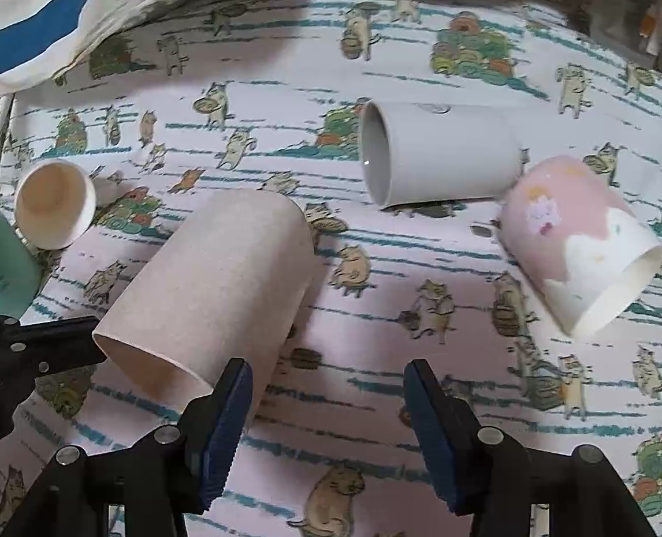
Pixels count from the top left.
larger camera distance the spot at <327, 393> or the spot at <517, 21> - the spot at <517, 21>
larger camera distance the spot at <423, 62> or the spot at <560, 166> - the spot at <423, 62>
larger camera distance the spot at <154, 175> or the spot at <316, 319> - the spot at <154, 175>
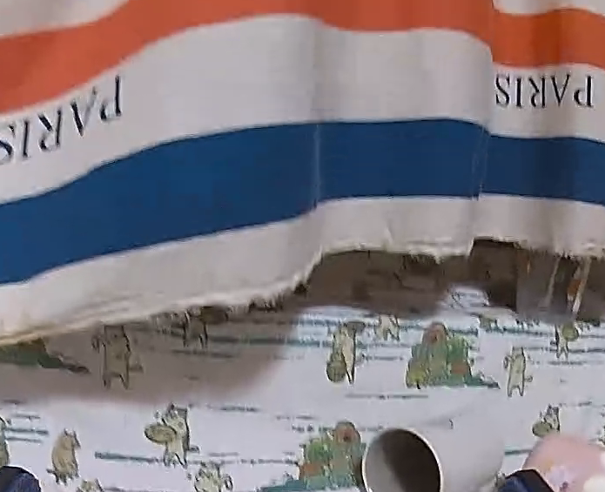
larger camera distance the spot at <144, 259> or the spot at <526, 286> - the spot at <526, 286>
larger camera distance the spot at <557, 419> or the spot at <376, 81> - the spot at <557, 419>
larger camera distance the spot at <598, 330> or the spot at <145, 195> - the spot at <598, 330>
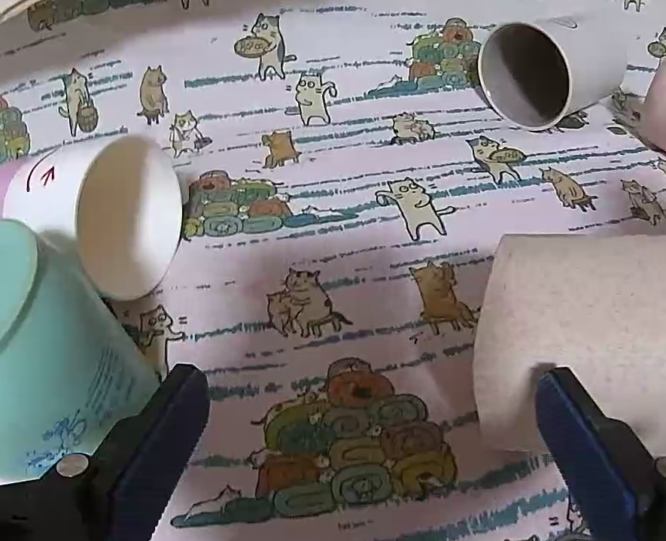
larger camera distance the spot at <111, 518> or the spot at <358, 175> - the spot at <358, 175>
larger camera distance the spot at <159, 396> or the spot at <635, 240> - the spot at <635, 240>
larger camera distance the spot at <442, 102> or the spot at <80, 409> - the spot at <442, 102>
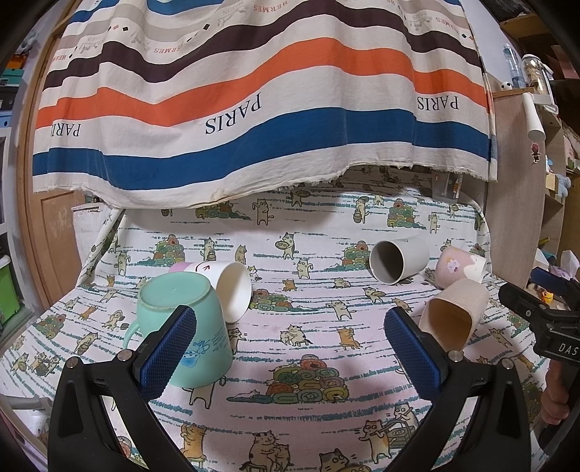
larger camera distance the spot at <390, 231> or the spot at <155, 190> - the spot at <390, 231>
larger camera distance the spot at <405, 248> or the spot at <181, 394> - the spot at <405, 248>
larger camera distance the spot at <338, 160> or the spot at <265, 393> - the spot at <338, 160>
